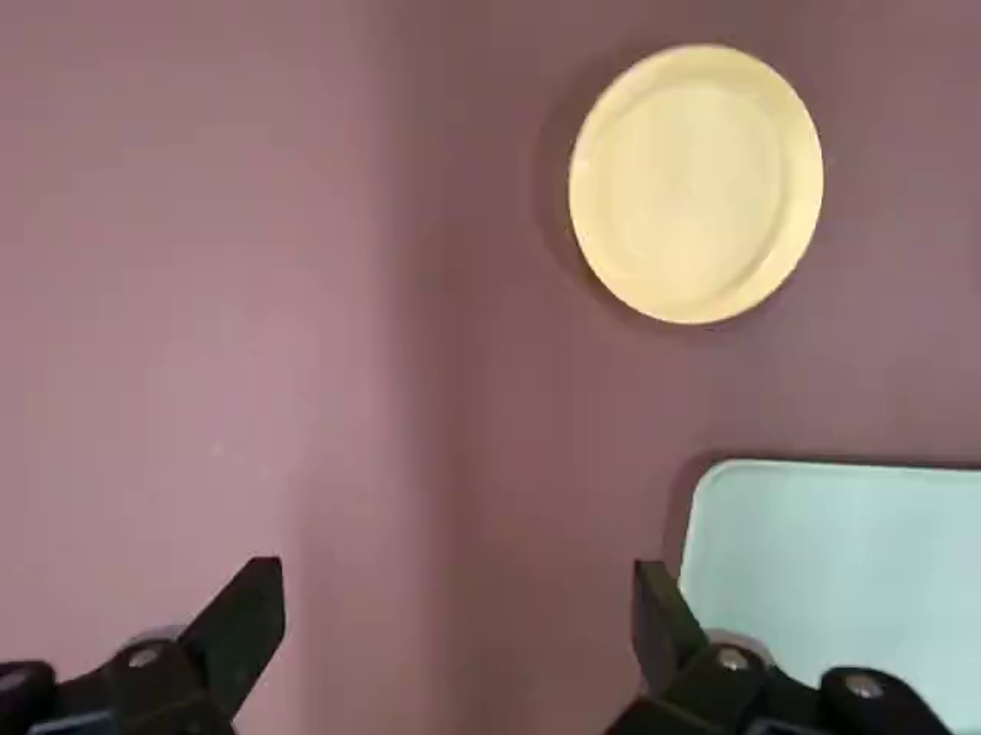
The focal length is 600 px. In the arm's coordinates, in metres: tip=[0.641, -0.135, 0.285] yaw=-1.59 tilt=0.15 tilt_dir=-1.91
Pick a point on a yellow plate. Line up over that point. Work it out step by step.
Yellow plate: pixel (696, 172)
Spot straight below the gripper: (433, 378)
Offset right in the picture ≈ 0.190 m
Offset up in the picture ≈ 0.148 m
Picture right, in the arm's axes = (cos(yaw), sin(yaw)) = (cos(-1.59), sin(-1.59)) = (-0.019, -1.000)
Picture up, in the arm's axes = (-sin(yaw), cos(yaw)) = (1.000, -0.019)
Move = offset right * picture right + offset up * picture up = 0.190 * (-0.019, -1.000) + 0.148 * (1.000, -0.019) = (0.144, -0.193) m
Goal = tip + move = (0.641, -0.135) + (0.144, -0.193) = (0.785, -0.328) m
Distance to move = sqrt(0.144^2 + (-0.193)^2) = 0.241 m
Already lined up (within 0.02 m)? 0.241 >= 0.02, so no
